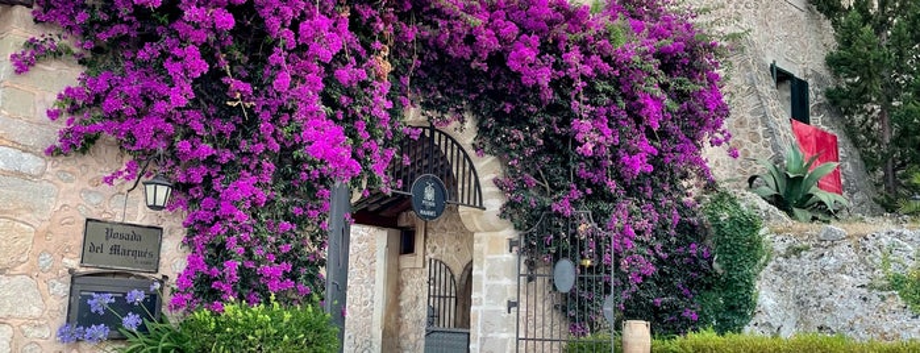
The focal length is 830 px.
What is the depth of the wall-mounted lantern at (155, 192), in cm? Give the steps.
Opposite edges: (158, 175), (158, 210)
Actual size ≈ 21.8 cm
Size in the image = 210 - 175 = 35 px
Distance from the camera = focal length · actual size / size in the image = 830 · 21.8 / 35 = 517.0 cm
